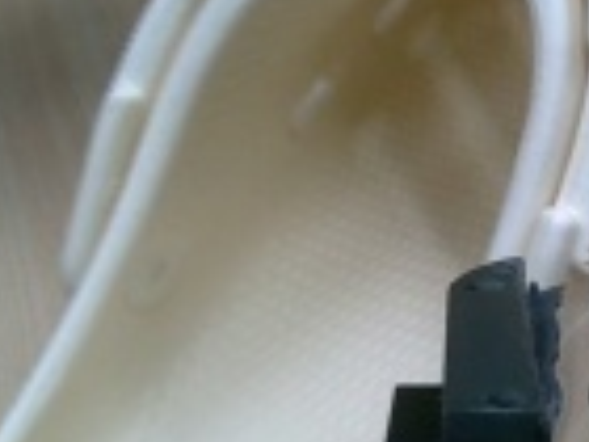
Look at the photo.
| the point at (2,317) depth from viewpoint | 25.9 cm. |
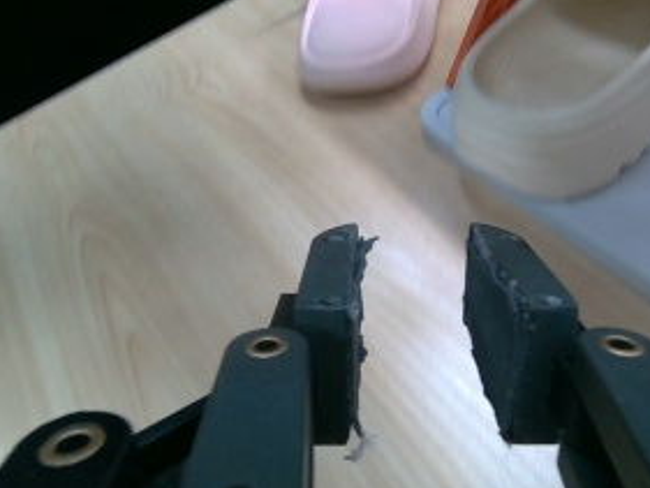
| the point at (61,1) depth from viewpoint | 46.5 cm. |
